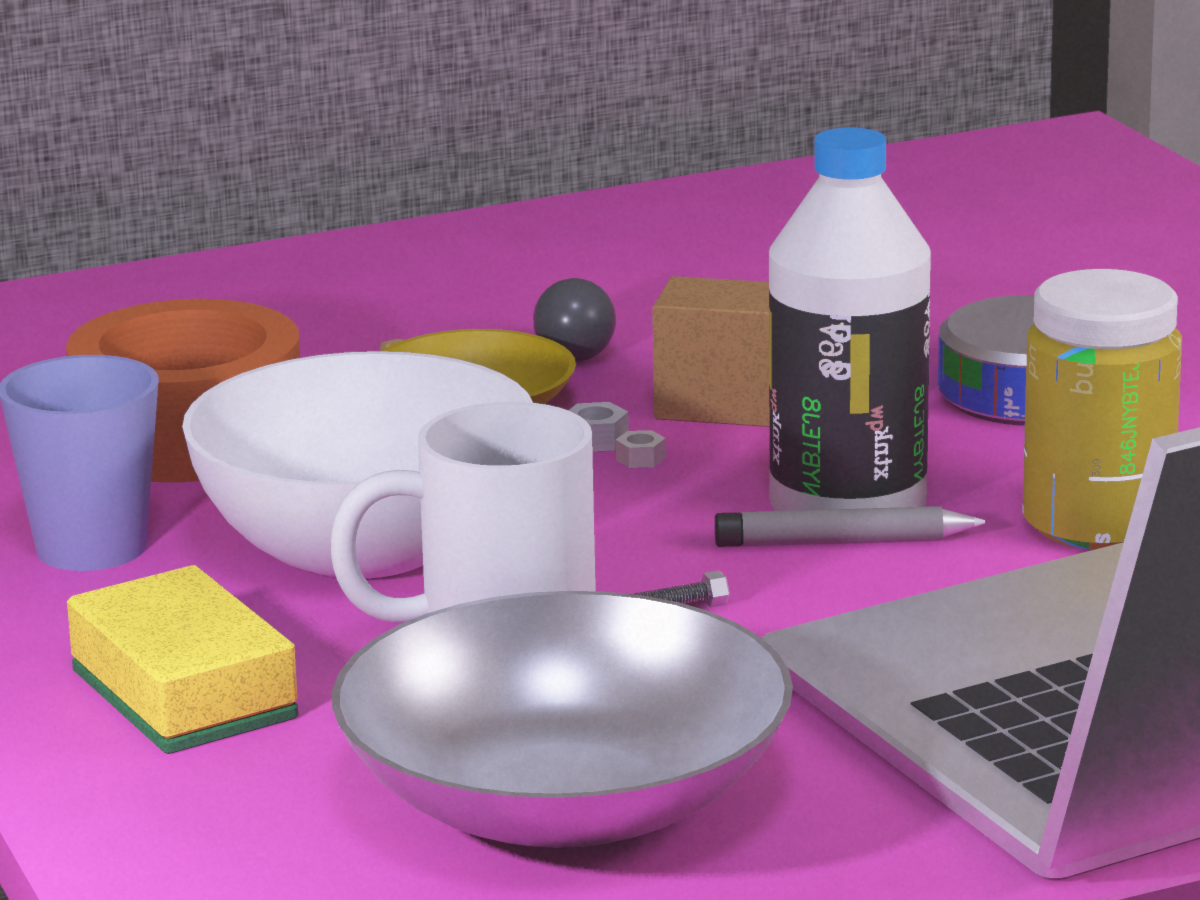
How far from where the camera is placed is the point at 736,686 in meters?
1.403

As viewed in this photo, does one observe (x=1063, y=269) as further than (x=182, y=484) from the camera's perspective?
Yes

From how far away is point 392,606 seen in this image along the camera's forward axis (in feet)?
4.850

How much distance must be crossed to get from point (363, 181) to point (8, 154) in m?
0.201

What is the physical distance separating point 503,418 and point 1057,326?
0.236 m

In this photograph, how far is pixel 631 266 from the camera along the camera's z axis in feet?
6.267

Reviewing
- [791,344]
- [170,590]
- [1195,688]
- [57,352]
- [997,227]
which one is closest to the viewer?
[1195,688]

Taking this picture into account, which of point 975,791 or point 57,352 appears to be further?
point 57,352

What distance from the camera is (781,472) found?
160.8 centimetres

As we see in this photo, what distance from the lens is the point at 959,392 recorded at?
67.43 inches

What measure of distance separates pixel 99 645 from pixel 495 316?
441 millimetres

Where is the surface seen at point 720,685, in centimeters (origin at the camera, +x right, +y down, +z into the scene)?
(4.5, 8.9, 141.0)

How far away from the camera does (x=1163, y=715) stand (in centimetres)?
128.4

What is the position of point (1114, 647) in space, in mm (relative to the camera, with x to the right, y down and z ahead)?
(172, 66, 1246)

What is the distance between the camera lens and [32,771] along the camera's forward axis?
4.629 feet

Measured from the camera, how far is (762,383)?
170.1cm

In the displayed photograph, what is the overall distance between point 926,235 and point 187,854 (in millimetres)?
723
